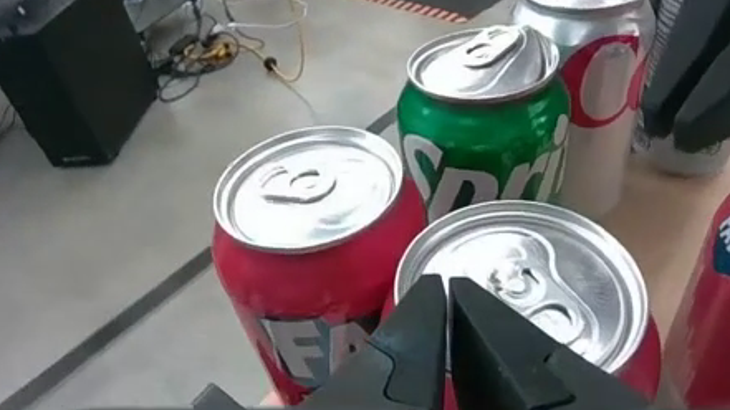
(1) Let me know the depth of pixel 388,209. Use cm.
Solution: It's about 14.1 cm away.
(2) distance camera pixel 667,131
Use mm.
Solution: Depth: 106 mm.
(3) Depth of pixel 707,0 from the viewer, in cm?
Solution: Estimated at 10.5 cm.
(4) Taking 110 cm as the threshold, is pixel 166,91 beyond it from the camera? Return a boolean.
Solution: True
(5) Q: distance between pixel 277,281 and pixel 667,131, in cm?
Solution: 9.7 cm
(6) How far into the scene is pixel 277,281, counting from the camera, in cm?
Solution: Depth: 13.9 cm.
